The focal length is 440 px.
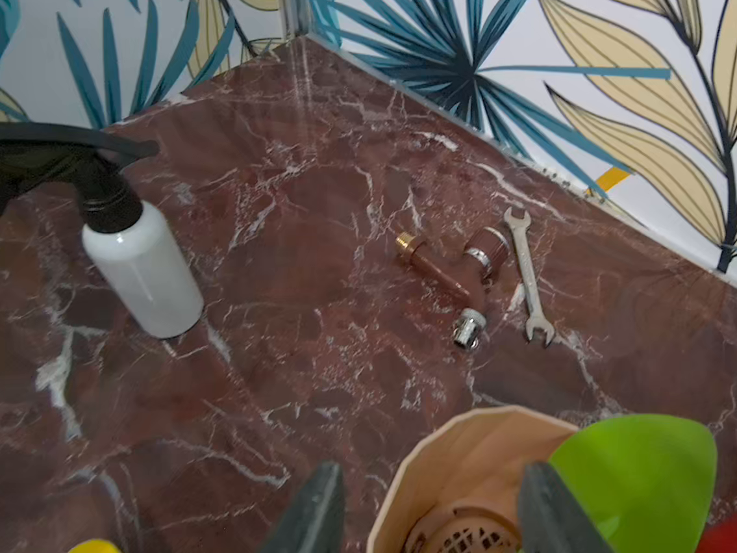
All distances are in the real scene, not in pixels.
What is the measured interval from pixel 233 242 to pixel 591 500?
1.165 feet

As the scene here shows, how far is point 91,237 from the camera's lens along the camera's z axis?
30.2cm

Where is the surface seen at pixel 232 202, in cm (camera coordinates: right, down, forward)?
(-13.5, -7.3, 46.6)

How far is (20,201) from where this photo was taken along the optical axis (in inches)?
18.33

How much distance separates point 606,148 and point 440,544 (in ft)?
1.319

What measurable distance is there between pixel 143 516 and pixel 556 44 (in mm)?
518

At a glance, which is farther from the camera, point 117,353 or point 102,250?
point 117,353

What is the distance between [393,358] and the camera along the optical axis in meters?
0.373

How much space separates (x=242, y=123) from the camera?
533 millimetres

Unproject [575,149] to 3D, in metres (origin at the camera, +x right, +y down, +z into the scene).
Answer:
(0.246, -0.141, 0.479)

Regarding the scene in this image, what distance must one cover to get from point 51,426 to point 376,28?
53.3cm

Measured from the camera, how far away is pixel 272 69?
59.5cm

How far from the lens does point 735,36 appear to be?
317mm

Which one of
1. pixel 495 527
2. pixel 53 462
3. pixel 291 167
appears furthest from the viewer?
pixel 291 167

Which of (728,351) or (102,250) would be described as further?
(728,351)

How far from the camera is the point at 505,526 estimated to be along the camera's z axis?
0.295 metres

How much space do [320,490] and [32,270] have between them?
43.6cm

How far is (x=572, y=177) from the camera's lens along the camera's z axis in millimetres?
502

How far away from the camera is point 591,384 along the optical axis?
0.358m

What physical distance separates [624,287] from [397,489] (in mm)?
323

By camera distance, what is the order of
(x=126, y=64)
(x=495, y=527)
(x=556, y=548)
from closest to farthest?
(x=556, y=548) < (x=495, y=527) < (x=126, y=64)

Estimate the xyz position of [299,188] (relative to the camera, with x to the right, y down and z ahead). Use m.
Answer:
(-0.071, -0.089, 0.477)

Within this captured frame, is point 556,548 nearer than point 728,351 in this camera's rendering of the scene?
Yes
